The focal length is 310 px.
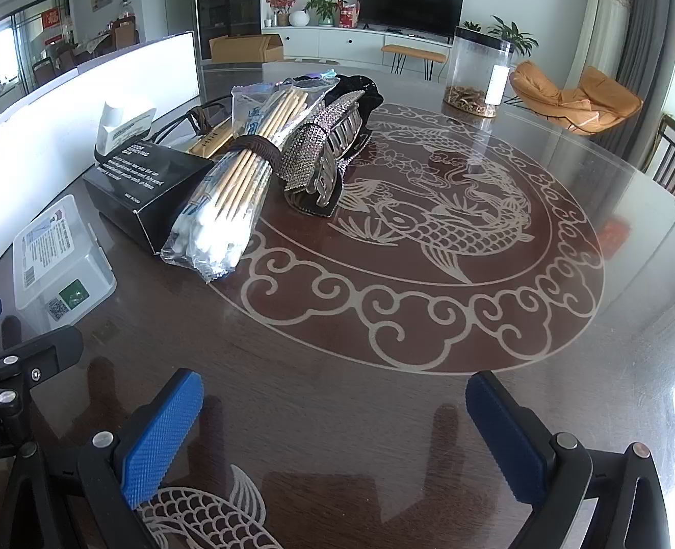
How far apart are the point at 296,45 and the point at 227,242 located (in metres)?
3.064

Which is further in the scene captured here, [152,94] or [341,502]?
[152,94]

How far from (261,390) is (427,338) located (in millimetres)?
78

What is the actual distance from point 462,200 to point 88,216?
29.2cm

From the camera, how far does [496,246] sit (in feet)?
0.609

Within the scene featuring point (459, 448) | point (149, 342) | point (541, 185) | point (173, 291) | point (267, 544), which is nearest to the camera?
point (267, 544)

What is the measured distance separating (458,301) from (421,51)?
8.557ft

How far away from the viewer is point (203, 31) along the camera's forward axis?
2.432 m

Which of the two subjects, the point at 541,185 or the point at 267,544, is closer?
the point at 267,544

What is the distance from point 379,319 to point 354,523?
0.299 ft

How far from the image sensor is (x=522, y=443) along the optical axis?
63 mm

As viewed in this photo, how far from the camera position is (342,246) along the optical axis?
0.177 m

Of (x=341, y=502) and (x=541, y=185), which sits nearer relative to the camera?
(x=341, y=502)

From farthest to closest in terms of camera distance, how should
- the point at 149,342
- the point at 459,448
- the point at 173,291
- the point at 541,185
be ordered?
the point at 541,185 → the point at 173,291 → the point at 149,342 → the point at 459,448

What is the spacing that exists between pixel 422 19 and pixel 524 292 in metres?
2.906

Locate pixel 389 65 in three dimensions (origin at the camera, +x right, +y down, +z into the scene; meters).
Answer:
(0.455, -1.800, 2.243)

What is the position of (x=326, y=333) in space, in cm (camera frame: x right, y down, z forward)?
(-0.5, 2.7, 14.0)

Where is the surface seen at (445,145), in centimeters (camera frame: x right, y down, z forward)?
(10.7, -12.8, 28.0)

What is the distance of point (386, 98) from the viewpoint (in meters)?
0.365

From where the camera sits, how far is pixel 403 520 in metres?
0.088

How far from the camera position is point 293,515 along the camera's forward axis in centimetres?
8.8

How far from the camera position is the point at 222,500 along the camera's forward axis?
8.9 cm

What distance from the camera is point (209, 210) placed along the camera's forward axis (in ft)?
0.445
